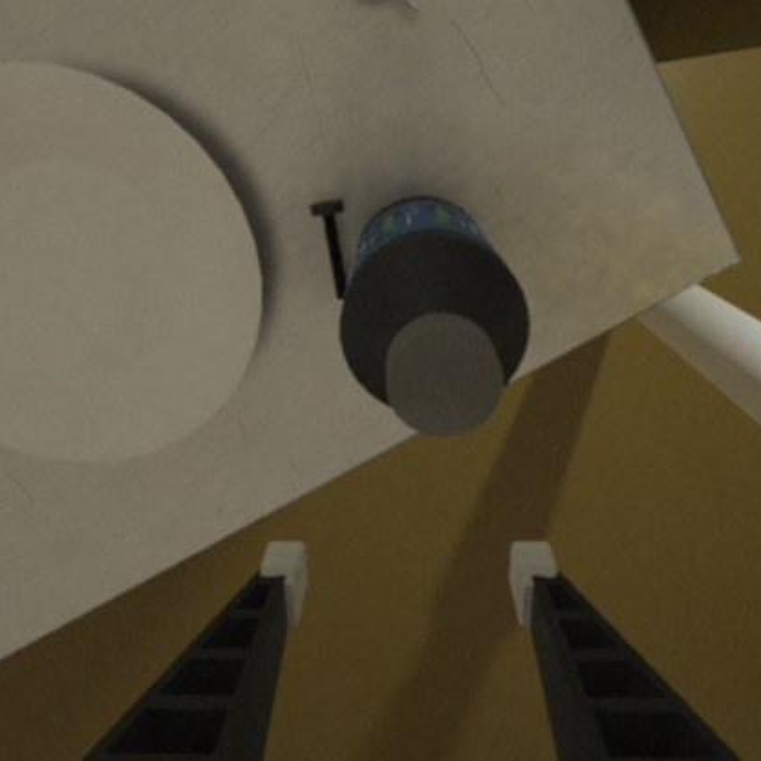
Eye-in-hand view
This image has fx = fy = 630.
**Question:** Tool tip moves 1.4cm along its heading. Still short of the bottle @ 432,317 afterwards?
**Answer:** yes

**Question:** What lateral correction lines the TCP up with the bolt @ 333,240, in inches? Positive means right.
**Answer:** -1.2

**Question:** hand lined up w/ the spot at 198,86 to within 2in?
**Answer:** no

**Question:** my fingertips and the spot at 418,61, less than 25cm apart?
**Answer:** yes

